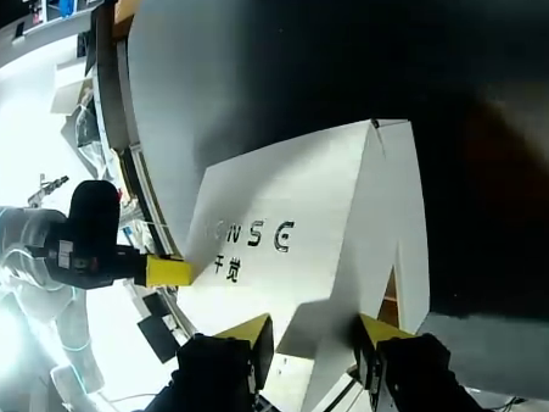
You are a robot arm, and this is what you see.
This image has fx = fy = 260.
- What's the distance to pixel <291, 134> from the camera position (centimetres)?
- 20.9 cm.
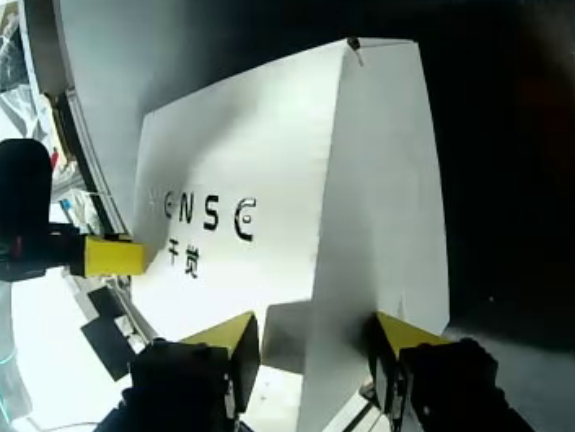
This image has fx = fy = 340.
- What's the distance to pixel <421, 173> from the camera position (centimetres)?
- 12.1 cm.
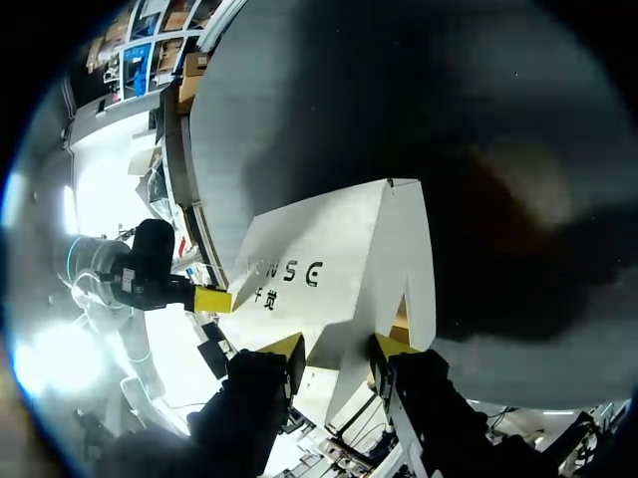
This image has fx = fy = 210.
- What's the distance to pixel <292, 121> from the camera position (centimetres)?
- 19.7 cm.
